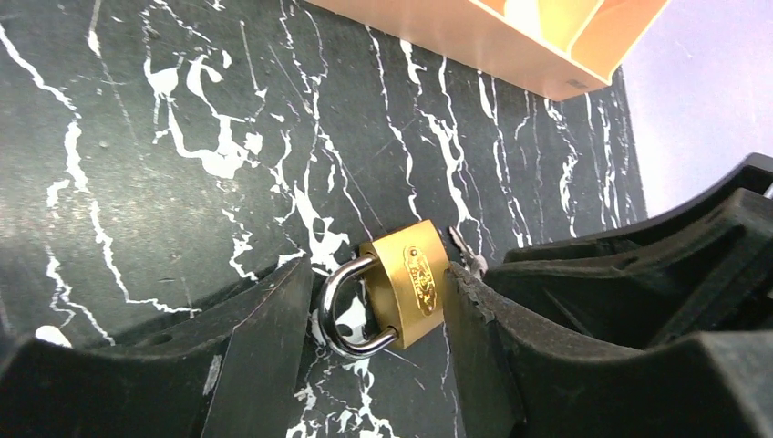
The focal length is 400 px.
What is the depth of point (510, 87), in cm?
28.5
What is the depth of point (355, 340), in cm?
16.7
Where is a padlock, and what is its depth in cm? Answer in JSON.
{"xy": [401, 264], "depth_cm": 16.6}
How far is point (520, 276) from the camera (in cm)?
19.1
